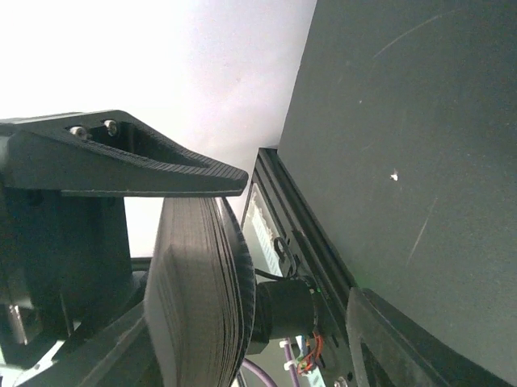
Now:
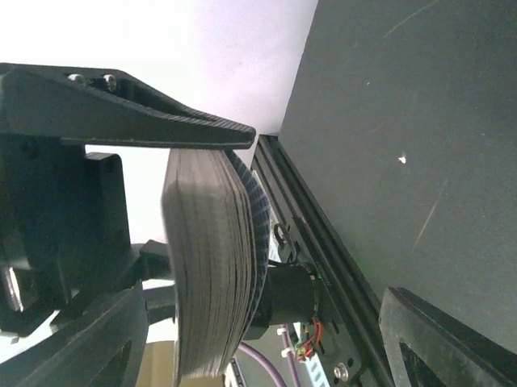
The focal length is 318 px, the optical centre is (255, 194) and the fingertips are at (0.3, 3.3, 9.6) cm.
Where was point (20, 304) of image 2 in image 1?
[24, 337]
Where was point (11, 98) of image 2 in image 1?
[16, 157]
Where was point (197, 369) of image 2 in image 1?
out of view
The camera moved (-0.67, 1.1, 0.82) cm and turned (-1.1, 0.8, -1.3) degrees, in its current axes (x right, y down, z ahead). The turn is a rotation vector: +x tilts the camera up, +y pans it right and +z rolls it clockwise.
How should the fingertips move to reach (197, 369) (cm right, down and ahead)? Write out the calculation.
Match in image 1: out of view, so can't triangulate
Estimated depth ≈ 8.8 cm
Right of the camera = (x − centre x) × depth ÷ focal length = (197 − 255) × 8.8 ÷ 318 = -1.6 cm
Down from the camera = (y − centre y) × depth ÷ focal length = (369 − 194) × 8.8 ÷ 318 = 4.8 cm
From the fingertips = (right, down, depth) − fingertips = (-1.6, 4.8, 8.8) − (0.3, 3.3, 9.6) = (-1.9, 1.5, -0.8) cm
If I closed now, would that point be between the fingertips? maybe
